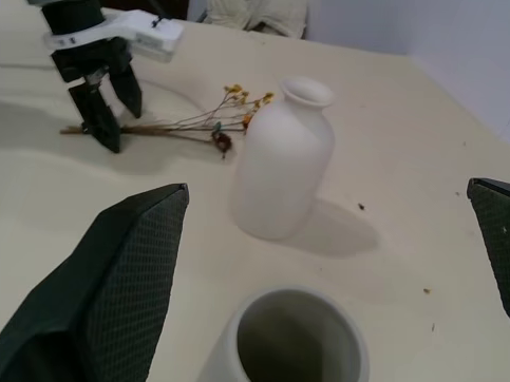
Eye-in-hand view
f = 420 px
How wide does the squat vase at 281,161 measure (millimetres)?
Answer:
73 millimetres
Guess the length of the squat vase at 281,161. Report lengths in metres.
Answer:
0.148 metres
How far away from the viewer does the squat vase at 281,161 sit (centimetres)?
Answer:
34.1 centimetres
